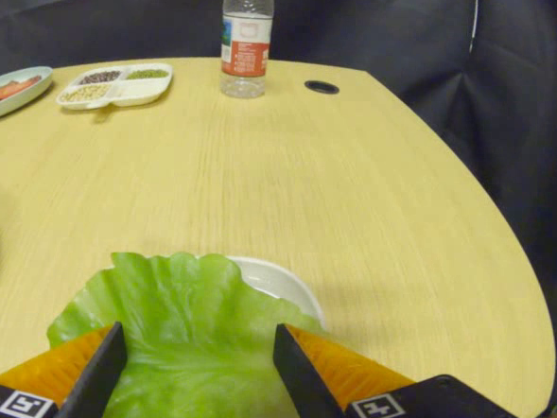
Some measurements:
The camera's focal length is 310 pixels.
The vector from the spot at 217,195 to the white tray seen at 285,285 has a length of 0.114 meters.
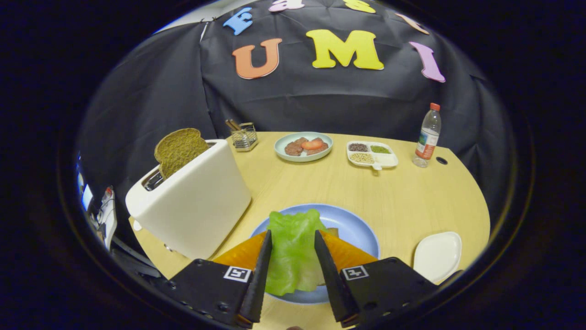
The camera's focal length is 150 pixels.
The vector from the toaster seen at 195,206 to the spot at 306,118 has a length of 0.712 meters.
